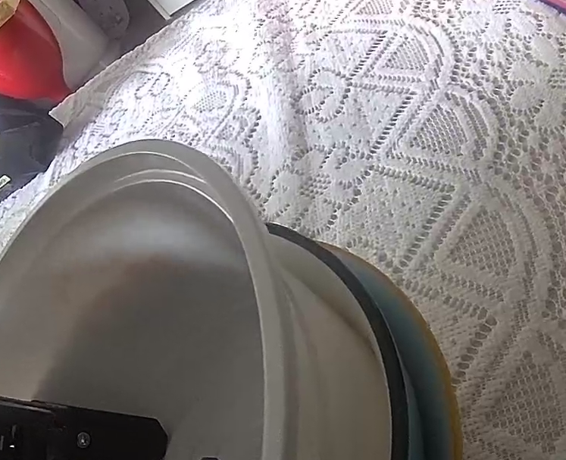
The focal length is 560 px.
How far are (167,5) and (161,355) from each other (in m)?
1.769

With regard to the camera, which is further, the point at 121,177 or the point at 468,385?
the point at 468,385

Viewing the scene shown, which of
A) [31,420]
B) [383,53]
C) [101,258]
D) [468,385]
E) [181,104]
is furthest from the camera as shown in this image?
[181,104]

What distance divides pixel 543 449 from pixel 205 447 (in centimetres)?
11.1

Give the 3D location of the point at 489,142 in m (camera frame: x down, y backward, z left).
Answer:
(-0.043, -0.250, -0.095)

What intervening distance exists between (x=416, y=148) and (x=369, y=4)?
6.17 inches

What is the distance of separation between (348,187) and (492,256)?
8.8cm

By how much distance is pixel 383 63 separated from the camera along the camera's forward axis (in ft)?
1.066

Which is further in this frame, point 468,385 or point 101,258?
point 468,385

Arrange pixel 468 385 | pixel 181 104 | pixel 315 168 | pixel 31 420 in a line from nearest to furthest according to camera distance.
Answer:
pixel 31 420, pixel 468 385, pixel 315 168, pixel 181 104

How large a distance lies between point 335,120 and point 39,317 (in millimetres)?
208

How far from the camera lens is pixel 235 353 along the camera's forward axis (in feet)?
0.482

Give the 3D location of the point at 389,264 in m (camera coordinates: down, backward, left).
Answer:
(0.015, -0.241, -0.046)

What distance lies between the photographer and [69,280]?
0.503ft

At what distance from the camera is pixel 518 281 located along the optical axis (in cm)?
20.4

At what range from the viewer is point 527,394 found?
17.7 cm

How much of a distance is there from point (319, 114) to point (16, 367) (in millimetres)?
227

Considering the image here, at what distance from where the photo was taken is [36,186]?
0.511 meters

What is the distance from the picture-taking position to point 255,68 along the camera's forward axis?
1.291ft

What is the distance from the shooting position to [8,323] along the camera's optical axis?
150 millimetres

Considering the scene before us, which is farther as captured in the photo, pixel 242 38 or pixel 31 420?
pixel 242 38

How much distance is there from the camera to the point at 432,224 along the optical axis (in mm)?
241

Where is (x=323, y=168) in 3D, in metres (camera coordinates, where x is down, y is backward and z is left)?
(-0.033, -0.298, -0.021)
